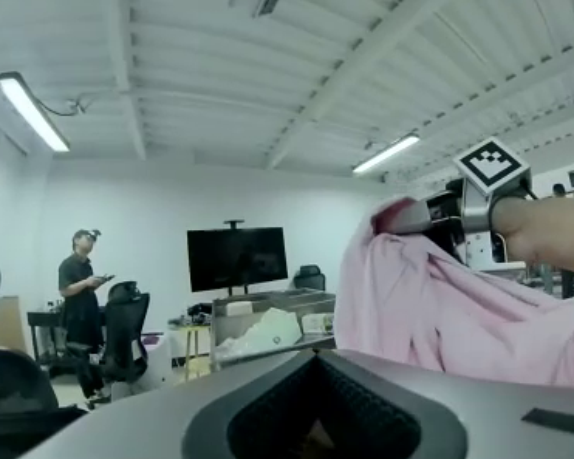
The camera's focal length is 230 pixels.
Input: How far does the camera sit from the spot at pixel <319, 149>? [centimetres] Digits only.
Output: 349.7
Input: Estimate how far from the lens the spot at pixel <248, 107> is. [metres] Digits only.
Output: 2.418
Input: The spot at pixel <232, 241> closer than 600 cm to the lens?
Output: Yes.
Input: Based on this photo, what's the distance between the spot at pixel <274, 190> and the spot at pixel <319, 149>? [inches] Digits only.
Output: 37.8
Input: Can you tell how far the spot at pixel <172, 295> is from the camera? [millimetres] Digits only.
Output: 2848
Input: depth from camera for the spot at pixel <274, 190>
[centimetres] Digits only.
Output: 367.1
